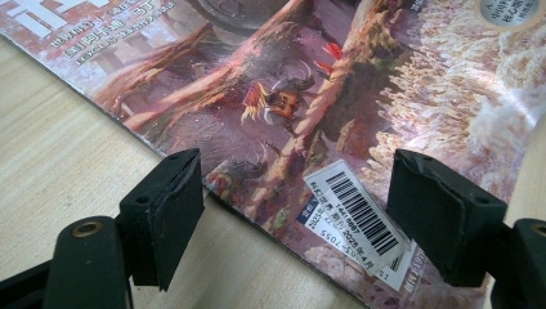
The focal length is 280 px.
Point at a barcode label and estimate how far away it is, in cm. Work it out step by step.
Location: (377, 242)
Endpoints: (322, 170), (392, 263)
Apparent size = √((392 - 322)² + (263 - 170)²) = 116 px
Physical size ≈ 3.9 cm
Distance = focal length · physical size / apparent size = 280 · 3.9 / 116 = 9.4 cm
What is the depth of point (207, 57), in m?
0.13
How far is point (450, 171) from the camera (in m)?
0.07
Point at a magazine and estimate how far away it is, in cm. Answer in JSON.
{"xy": [294, 85], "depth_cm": 12.6}
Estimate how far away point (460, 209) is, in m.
0.06
